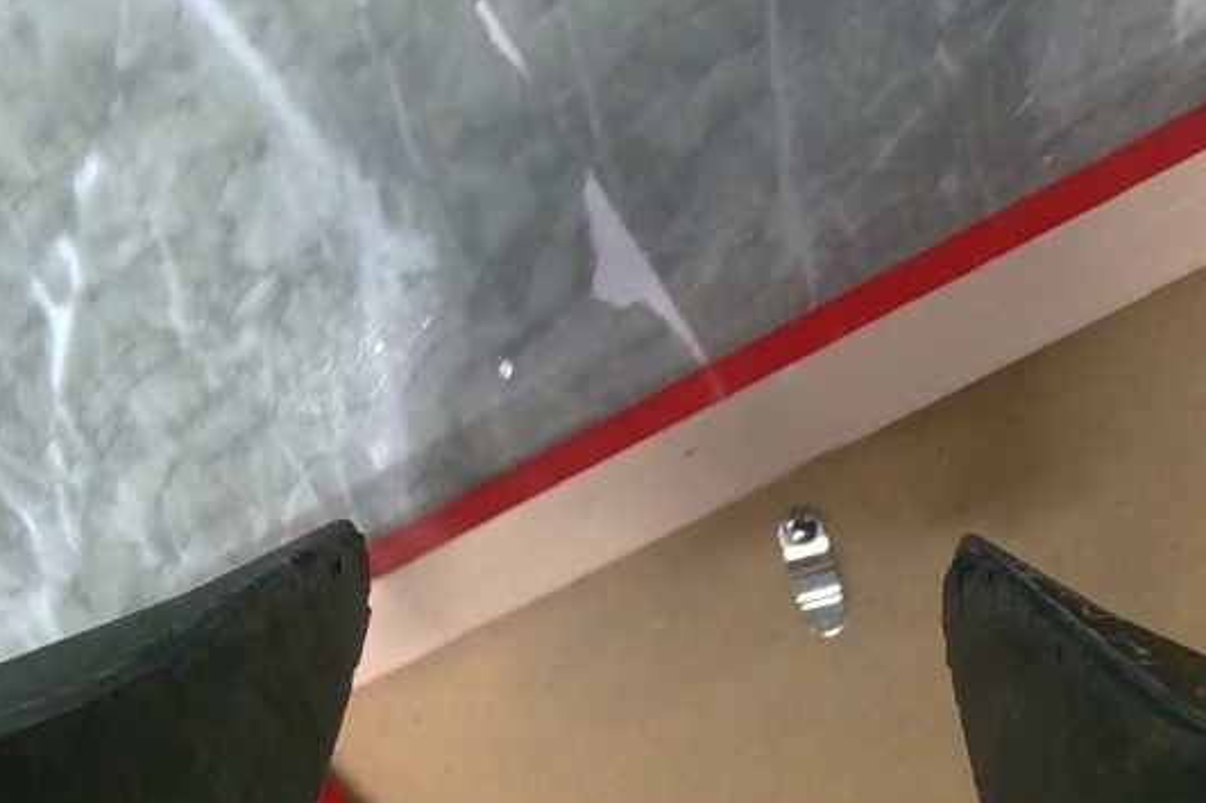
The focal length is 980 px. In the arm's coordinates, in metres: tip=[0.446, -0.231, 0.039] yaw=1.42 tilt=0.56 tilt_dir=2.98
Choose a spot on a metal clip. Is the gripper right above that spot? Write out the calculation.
Metal clip: pixel (801, 529)
Spot straight below the gripper: (656, 537)
Error right in the image ≈ 0.024 m
Error up in the image ≈ -0.002 m
Image right, in the arm's axes = (cos(yaw), sin(yaw)) = (cos(1.42), sin(1.42)) = (0.150, 0.989)
Image up, in the arm's axes = (-sin(yaw), cos(yaw)) = (-0.989, 0.150)
Move = error right * image right + error up * image up = 0.024 * (0.150, 0.989) + (-0.002) * (-0.989, 0.150) = (0.006, 0.023) m
New position = tip + move = (0.446, -0.231) + (0.006, 0.023) = (0.452, -0.208) m
Distance to move = sqrt(0.006^2 + 0.023^2) = 0.024 m
Lined up (within 0.02 m)? 0.024 >= 0.02, so no
